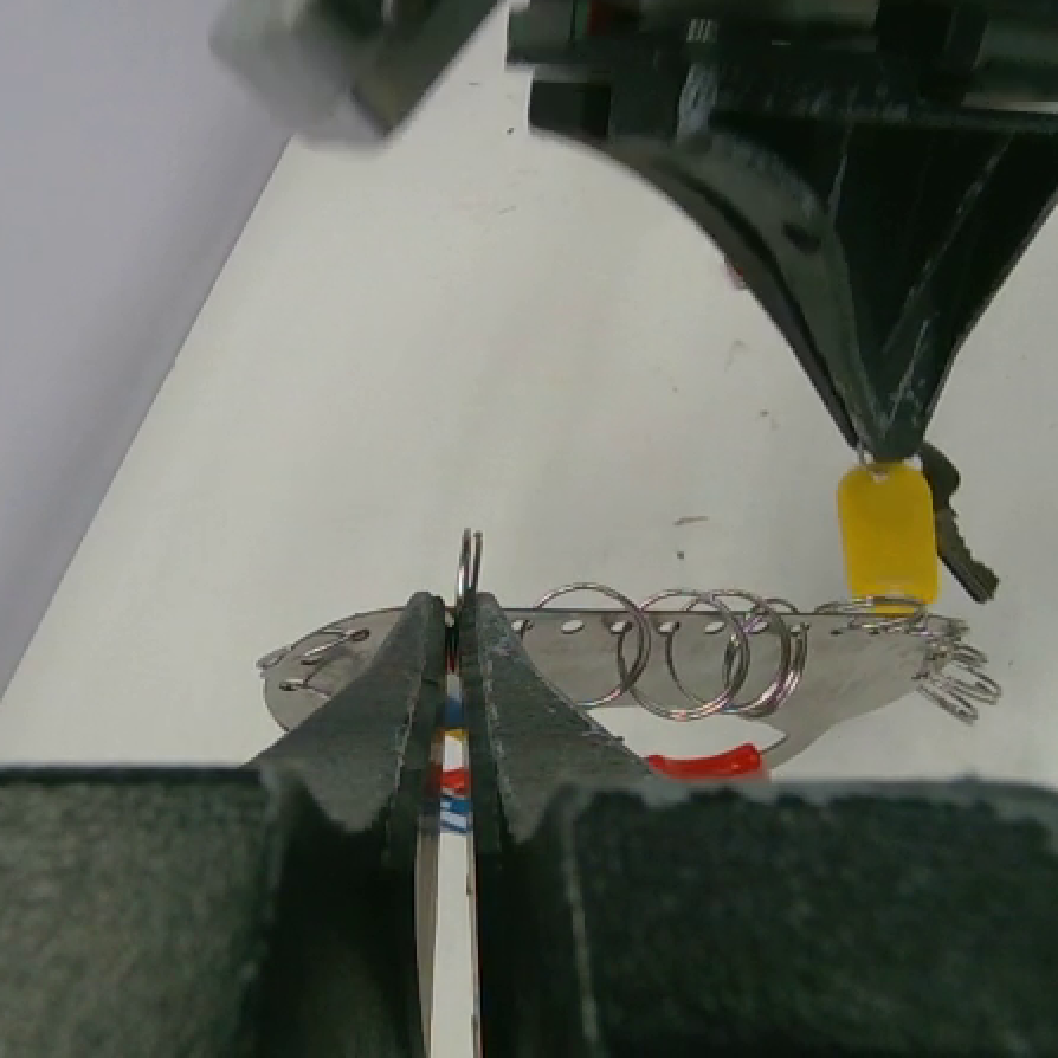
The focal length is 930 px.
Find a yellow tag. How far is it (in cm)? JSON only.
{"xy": [881, 495], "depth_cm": 22.9}
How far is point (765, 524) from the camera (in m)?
0.38
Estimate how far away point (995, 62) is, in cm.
15.2
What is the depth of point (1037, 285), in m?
0.36
